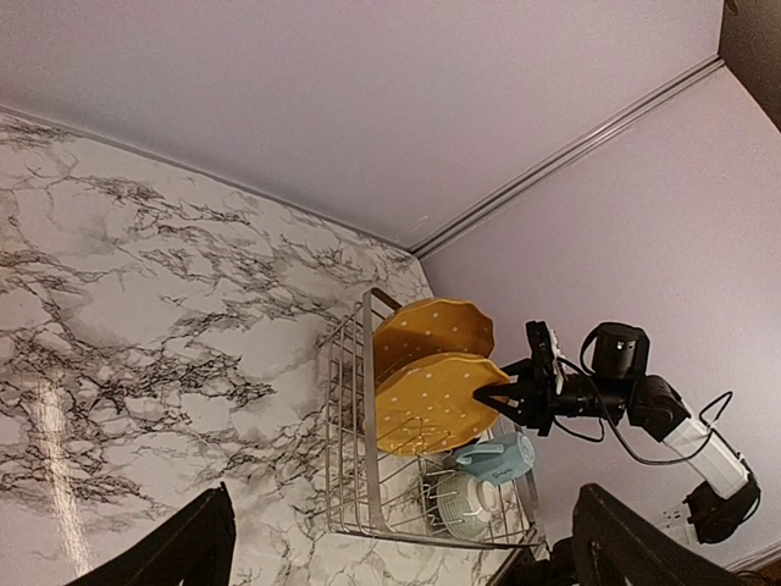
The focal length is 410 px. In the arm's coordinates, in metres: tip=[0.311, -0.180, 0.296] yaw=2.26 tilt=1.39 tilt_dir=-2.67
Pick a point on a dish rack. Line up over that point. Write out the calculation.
Dish rack: pixel (375, 497)
Where the gripper would land: (108, 559)
Gap right in the image ≈ 0.179 m
Gap up in the image ≈ 0.108 m
Image right, in the arm's axes = (cos(yaw), sin(yaw)) = (cos(2.26), sin(2.26)) = (-0.636, 0.772)
Image up, in the arm's axes = (-sin(yaw), cos(yaw)) = (-0.772, -0.636)
Move = gap right * image right + gap up * image up = 0.179 * (-0.636, 0.772) + 0.108 * (-0.772, -0.636) = (-0.197, 0.070) m
Target = tip + move = (0.311, -0.180) + (-0.197, 0.070) = (0.114, -0.110) m
Length of the move = sqrt((-0.197)^2 + 0.070^2) = 0.209 m
Lined up to begin with (within 0.02 m)? 0.209 >= 0.02, so no
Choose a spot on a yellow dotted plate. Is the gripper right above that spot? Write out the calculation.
Yellow dotted plate: pixel (430, 414)
Where the gripper would land: (108, 559)
Gap right in the image ≈ 0.291 m
Gap up in the image ≈ 0.263 m
Image right, in the arm's axes = (cos(yaw), sin(yaw)) = (cos(2.26), sin(2.26)) = (-0.636, 0.772)
Image up, in the arm's axes = (-sin(yaw), cos(yaw)) = (-0.772, -0.636)
Move = gap right * image right + gap up * image up = 0.291 * (-0.636, 0.772) + 0.263 * (-0.772, -0.636) = (-0.388, 0.057) m
Target = tip + move = (0.311, -0.180) + (-0.388, 0.057) = (-0.077, -0.123) m
Length of the move = sqrt((-0.388)^2 + 0.057^2) = 0.392 m
Lined up (within 0.02 m)? 0.392 >= 0.02, so no
